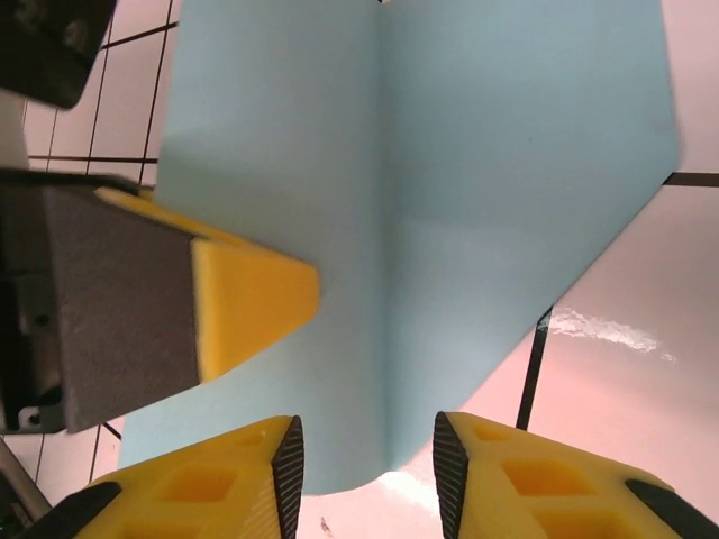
Q: In terms of depth, which comes first from the camera: the spot at pixel (465, 475) or the spot at pixel (214, 130)? Reply in plain English.
A: The spot at pixel (465, 475) is the nearer one.
Q: In terms of depth, which comes first from the camera: the spot at pixel (640, 398) or the spot at pixel (401, 236)? Reply in plain English.
A: The spot at pixel (640, 398) is the nearer one.
Q: In terms of depth, which comes first from the camera: the spot at pixel (453, 156) or the spot at pixel (604, 453)? Reply in plain English.
A: The spot at pixel (604, 453) is the nearer one.
Q: please estimate depth for the spot at pixel (547, 89)
In inches, please. A rough figure will do. Reply in plain English.
A: It's roughly 6 inches from the lens.
